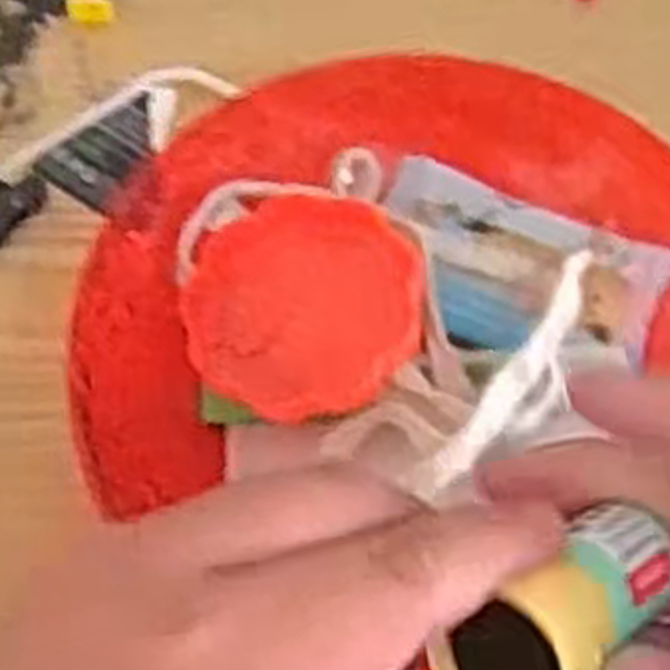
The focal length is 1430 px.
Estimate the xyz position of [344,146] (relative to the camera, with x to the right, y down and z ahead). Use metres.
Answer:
(0.003, -0.062, 0.470)

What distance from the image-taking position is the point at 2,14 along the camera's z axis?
50.9cm

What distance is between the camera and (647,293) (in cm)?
46.2

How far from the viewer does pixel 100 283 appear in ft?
1.408

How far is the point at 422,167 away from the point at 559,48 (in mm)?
93

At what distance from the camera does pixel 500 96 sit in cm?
46.8

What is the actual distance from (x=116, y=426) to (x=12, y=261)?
0.265ft

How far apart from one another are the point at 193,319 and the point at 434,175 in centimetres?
9.2

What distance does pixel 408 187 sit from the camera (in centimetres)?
46.6

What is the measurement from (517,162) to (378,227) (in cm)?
5.9

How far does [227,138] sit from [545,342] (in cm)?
12.2

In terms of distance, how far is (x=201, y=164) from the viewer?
459 millimetres

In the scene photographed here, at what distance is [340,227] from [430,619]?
232 mm

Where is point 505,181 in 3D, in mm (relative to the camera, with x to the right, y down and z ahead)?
(56, -51, 472)

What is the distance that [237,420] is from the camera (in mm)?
438

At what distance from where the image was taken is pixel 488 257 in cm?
46.0

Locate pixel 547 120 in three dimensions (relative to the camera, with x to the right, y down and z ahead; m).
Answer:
(0.069, -0.070, 0.467)

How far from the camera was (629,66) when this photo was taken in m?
0.522
